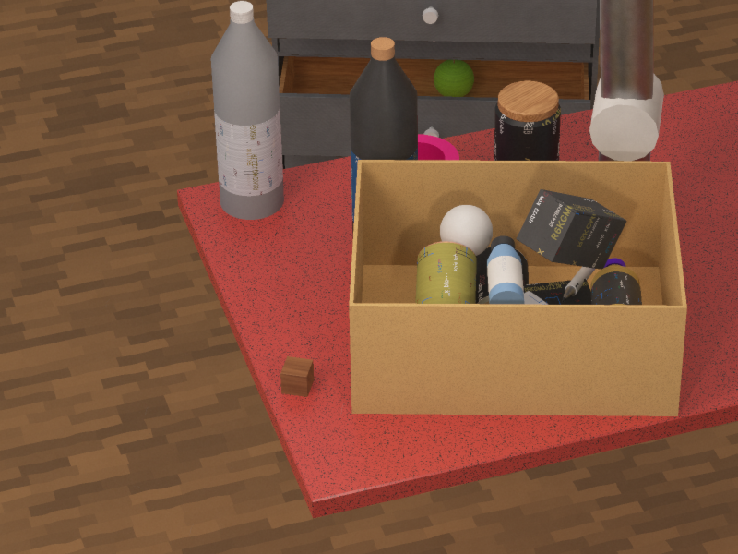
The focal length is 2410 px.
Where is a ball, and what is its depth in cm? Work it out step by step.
Location: (467, 227)
Endpoints: (444, 217), (491, 237)
Size in the image = sqrt((491 - 444)^2 + (237 - 217)^2) = 51 px
True size ≈ 6.3 cm
Depth = focal length * true size / size in the image = 2410 * 6.3 / 51 = 297.7 cm
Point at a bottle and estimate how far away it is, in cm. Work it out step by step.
Location: (505, 272)
Endpoints: (487, 271), (521, 269)
Size in the image = sqrt((521 - 487)^2 + (271 - 269)^2) = 34 px
True size ≈ 4.1 cm
Depth = focal length * true size / size in the image = 2410 * 4.1 / 34 = 290.6 cm
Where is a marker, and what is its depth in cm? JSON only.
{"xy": [577, 282], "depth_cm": 301.9}
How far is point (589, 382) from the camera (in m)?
2.922
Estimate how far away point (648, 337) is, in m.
2.876
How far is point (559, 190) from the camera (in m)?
3.110
